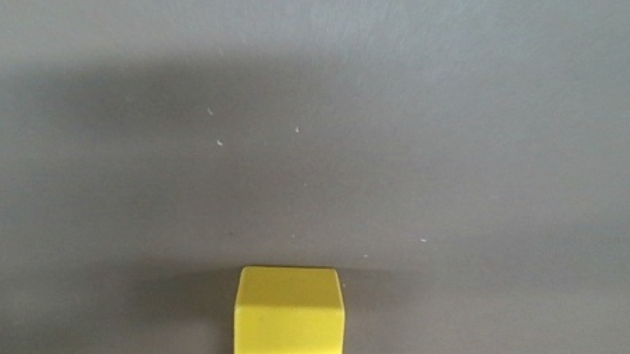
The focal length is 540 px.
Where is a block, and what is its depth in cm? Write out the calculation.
Pixel: (287, 336)
Endpoints: (233, 334), (343, 334)
Apparent span = 343 - 233 = 110 px
Physical span ≈ 5.1 cm
Distance = focal length * physical span / apparent span = 540 * 5.1 / 110 = 25.0 cm
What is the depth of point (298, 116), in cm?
26.6
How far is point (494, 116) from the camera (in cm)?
26.4
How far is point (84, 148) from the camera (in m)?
0.272
